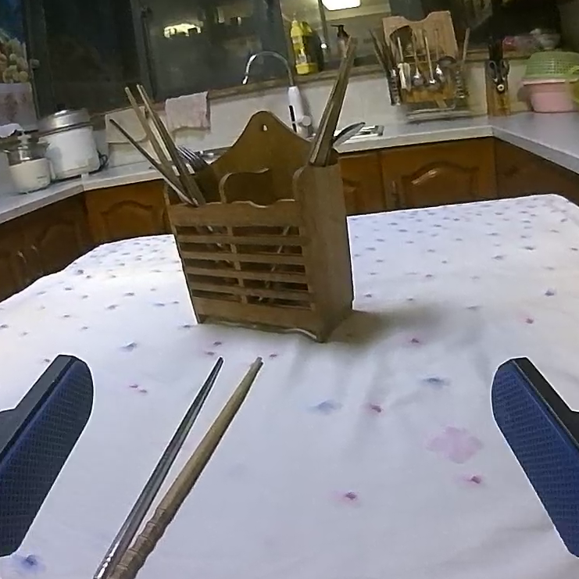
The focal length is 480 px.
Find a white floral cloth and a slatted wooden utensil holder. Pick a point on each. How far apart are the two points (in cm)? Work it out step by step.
White floral cloth: pixel (363, 538), depth ≈ 17.8 cm
Slatted wooden utensil holder: pixel (268, 263), depth ≈ 38.5 cm
Gap across the image ≈ 11.7 cm
Depth gap = 38.5 - 17.8 = 20.7 cm
Distance = sqrt(gap across the image^2 + depth gap^2) = sqrt(11.7^2 + 20.7^2) = 23.8 cm
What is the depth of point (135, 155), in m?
2.137
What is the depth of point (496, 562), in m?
0.145
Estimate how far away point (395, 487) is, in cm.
20.5
